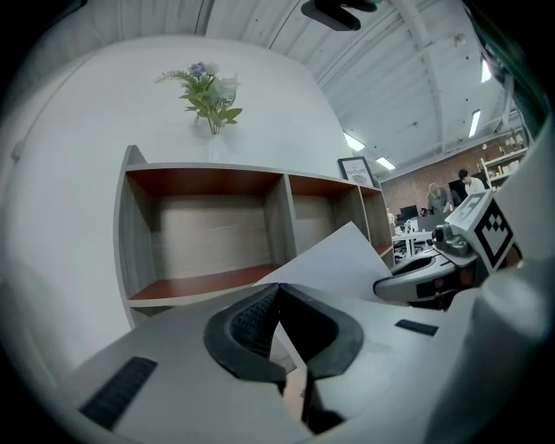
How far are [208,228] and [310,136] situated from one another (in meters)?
0.58

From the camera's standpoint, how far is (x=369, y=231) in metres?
0.61

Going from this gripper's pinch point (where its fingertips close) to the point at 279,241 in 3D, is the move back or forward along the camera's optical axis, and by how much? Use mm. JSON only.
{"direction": "forward", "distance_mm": 203}

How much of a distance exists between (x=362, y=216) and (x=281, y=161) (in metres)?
0.34

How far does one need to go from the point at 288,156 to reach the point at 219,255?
40.4 centimetres

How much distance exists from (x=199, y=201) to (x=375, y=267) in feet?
1.27

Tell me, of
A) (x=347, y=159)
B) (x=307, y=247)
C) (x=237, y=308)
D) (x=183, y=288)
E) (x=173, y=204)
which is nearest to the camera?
(x=237, y=308)

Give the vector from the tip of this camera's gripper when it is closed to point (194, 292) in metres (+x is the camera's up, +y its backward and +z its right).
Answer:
(-0.060, -0.061, -0.140)

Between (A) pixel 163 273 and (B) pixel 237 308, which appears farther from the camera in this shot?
(A) pixel 163 273

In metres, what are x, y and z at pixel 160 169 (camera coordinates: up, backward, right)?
(0.086, -0.166, -0.195)

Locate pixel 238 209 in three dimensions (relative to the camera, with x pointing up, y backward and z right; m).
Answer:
(0.032, -0.353, -0.110)

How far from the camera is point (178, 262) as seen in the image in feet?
0.85

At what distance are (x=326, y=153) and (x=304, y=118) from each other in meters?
0.22

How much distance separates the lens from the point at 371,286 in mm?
140

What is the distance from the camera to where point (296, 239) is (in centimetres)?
26.2

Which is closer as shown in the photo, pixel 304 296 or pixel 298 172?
pixel 304 296

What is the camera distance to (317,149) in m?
0.55

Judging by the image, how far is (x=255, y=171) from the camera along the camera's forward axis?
246mm

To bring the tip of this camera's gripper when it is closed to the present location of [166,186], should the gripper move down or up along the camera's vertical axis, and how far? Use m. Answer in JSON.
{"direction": "up", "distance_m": 0.126}

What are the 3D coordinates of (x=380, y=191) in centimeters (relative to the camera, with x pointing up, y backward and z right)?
(14.5, -53.4, 49.3)

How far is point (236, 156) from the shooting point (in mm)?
358

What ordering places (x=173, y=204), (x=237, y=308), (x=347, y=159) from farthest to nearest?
(x=347, y=159) > (x=173, y=204) > (x=237, y=308)

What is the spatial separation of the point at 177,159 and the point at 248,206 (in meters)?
0.24

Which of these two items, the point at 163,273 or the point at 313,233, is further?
the point at 313,233

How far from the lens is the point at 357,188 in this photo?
42.2 centimetres

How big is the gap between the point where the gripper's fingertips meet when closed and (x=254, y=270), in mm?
211

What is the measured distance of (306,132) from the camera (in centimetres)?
54.2
